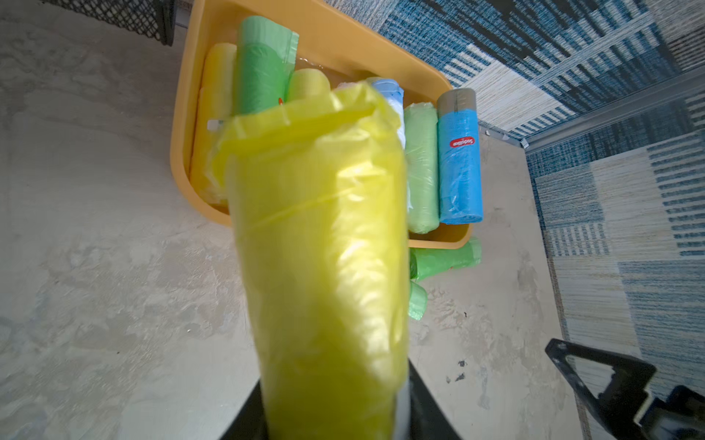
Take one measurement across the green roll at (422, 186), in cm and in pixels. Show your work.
True size ≈ 14.5 cm
Edge pixels: (420, 103), (424, 233)
Size in pixels = √((424 - 420)² + (233 - 103)²) = 130 px
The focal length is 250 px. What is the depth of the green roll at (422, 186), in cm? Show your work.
Distance = focal length × true size / size in pixels = 250 × 14.5 / 130 = 27.9 cm
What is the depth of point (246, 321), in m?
0.236
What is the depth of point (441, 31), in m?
0.341
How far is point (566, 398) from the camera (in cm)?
49.9
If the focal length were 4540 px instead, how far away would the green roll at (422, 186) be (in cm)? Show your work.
Distance = focal length × true size / size in pixels = 4540 × 14.5 / 130 = 506.4 cm
